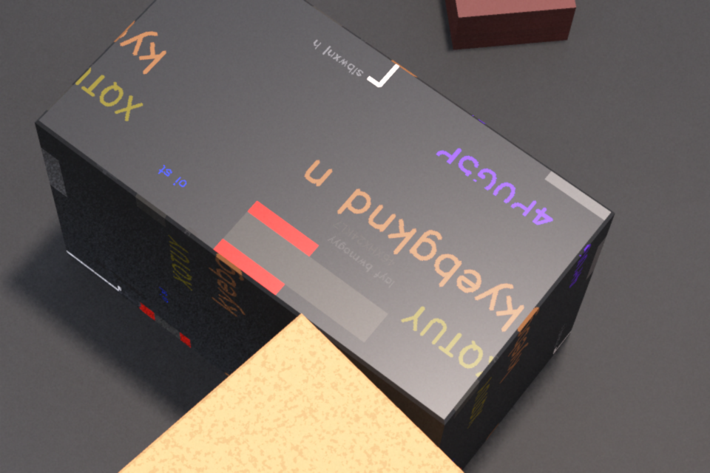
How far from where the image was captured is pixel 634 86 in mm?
566

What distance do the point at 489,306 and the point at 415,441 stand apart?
0.159 ft

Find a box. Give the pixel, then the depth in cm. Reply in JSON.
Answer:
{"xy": [319, 208], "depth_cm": 45.5}

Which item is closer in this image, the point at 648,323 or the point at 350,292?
the point at 350,292

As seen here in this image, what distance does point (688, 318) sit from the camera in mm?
534

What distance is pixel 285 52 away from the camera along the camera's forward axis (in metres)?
0.47

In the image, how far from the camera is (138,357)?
0.52 metres

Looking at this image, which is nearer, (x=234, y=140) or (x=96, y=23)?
(x=234, y=140)

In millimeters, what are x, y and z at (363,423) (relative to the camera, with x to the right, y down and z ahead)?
(2, 41, 413)

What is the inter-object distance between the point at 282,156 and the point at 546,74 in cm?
13.3

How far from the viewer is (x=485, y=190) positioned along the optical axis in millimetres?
459

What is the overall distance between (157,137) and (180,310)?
2.40 inches

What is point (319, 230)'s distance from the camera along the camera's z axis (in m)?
0.45

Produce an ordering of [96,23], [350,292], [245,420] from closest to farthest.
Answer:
[245,420] → [350,292] → [96,23]

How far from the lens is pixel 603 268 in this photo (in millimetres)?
540

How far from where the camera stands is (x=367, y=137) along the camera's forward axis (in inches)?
18.26

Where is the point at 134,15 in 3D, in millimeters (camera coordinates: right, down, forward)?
(-67, -67, 570)

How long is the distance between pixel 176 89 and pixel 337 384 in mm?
95
